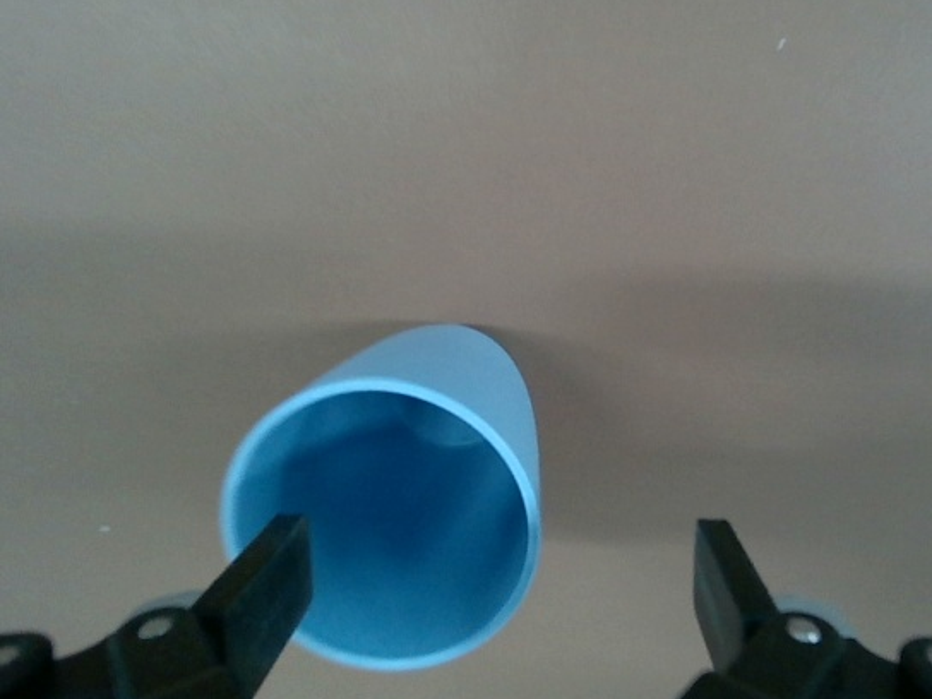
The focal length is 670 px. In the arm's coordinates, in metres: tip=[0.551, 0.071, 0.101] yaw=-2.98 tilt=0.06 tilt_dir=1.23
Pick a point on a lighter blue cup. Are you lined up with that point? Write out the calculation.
Lighter blue cup: at (405, 453)
Where the gripper would land: (530, 400)
Offset right in the image ≈ -0.047 m
Offset up in the image ≈ -0.018 m
Image right, in the arm's axes = (cos(yaw), sin(yaw)) = (cos(-2.98), sin(-2.98)) = (-0.987, -0.161)
Image up, in the arm's axes = (-sin(yaw), cos(yaw)) = (0.161, -0.987)
Move = offset right × image right + offset up × image up = -0.047 × (-0.987, -0.161) + (-0.018) × (0.161, -0.987) = (0.043, 0.025) m
Target = tip + move = (0.551, 0.071) + (0.043, 0.025) = (0.594, 0.096) m
Length of the move = √(0.043² + 0.025²) = 0.050 m
Lined up (within 0.02 m)? 0.050 ≥ 0.02, so no
